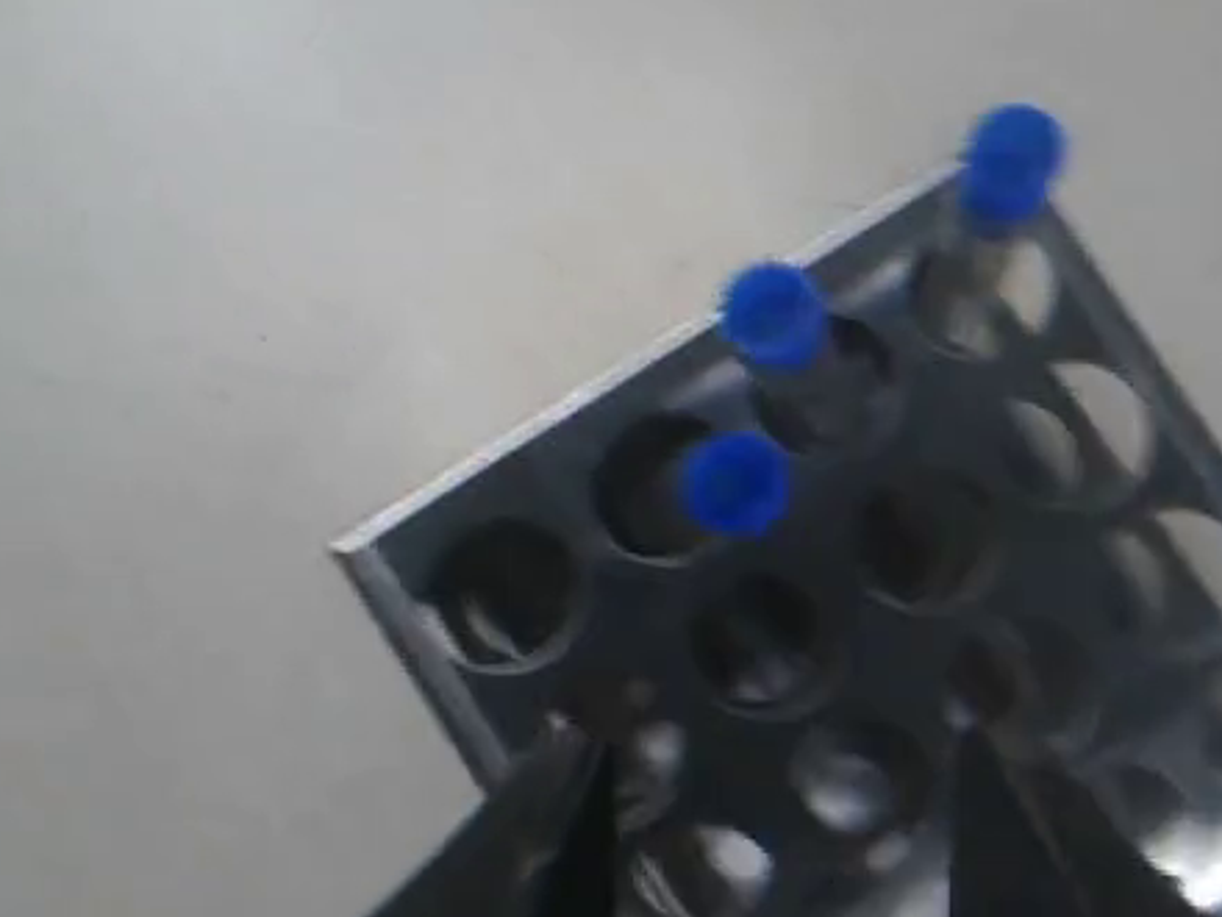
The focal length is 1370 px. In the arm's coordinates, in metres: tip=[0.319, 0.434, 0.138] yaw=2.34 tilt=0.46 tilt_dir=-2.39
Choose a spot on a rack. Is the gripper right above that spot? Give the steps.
Rack: at (406, 582)
Going straight down, the gripper lands at: (776, 746)
Error right in the image: about -0.049 m
Error up in the image: about 0.021 m
Image right, in the arm's axes = (cos(yaw), sin(yaw)) = (cos(2.34), sin(2.34)) = (-0.696, 0.718)
Image up, in the arm's axes = (-sin(yaw), cos(yaw)) = (-0.718, -0.696)
Move = error right * image right + error up * image up = -0.049 * (-0.696, 0.718) + 0.021 * (-0.718, -0.696) = (0.019, -0.050) m
Target = tip + move = (0.319, 0.434) + (0.019, -0.050) = (0.338, 0.384) m
Distance to move = sqrt(0.019^2 + (-0.050)^2) = 0.053 m
Lined up (within 0.02 m)? 0.053 >= 0.02, so no
